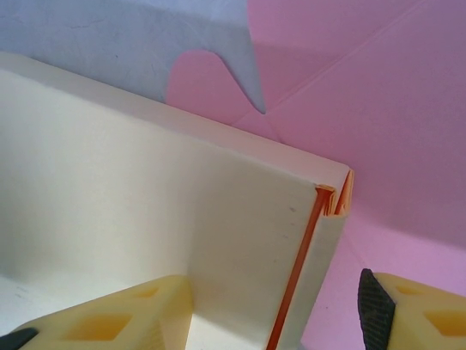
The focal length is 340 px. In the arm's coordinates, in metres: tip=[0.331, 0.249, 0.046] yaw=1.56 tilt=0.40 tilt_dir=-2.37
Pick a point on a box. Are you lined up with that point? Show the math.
Box: at (129, 171)
Spot straight below the gripper: (276, 290)
Gap right in the image ≈ -0.044 m
Gap up in the image ≈ 0.032 m
Image right, in the arm's axes = (cos(yaw), sin(yaw)) = (cos(1.56), sin(1.56)) = (0.011, 1.000)
Image up, in the arm's axes = (-sin(yaw), cos(yaw)) = (-1.000, 0.011)
Move = gap right × image right + gap up × image up = -0.044 × (0.011, 1.000) + 0.032 × (-1.000, 0.011) = (-0.032, -0.044) m
New position = tip + move = (0.331, 0.249) + (-0.032, -0.044) = (0.299, 0.205) m
Distance to move = √((-0.032)² + (-0.044)²) = 0.054 m
Lined up (within 0.02 m)? 0.054 ≥ 0.02, so no
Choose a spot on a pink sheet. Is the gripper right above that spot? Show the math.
Pink sheet: at (428, 111)
Spot straight below the gripper: (276, 290)
Gap right in the image ≈ 0.039 m
Gap up in the image ≈ 0.047 m
Image right, in the arm's axes = (cos(yaw), sin(yaw)) = (cos(1.56), sin(1.56)) = (0.011, 1.000)
Image up, in the arm's axes = (-sin(yaw), cos(yaw)) = (-1.000, 0.011)
Move = gap right × image right + gap up × image up = 0.039 × (0.011, 1.000) + 0.047 × (-1.000, 0.011) = (-0.047, 0.040) m
New position = tip + move = (0.331, 0.249) + (-0.047, 0.040) = (0.284, 0.289) m
Distance to move = √((-0.047)² + 0.040²) = 0.062 m
Lined up (within 0.02 m)? 0.062 ≥ 0.02, so no
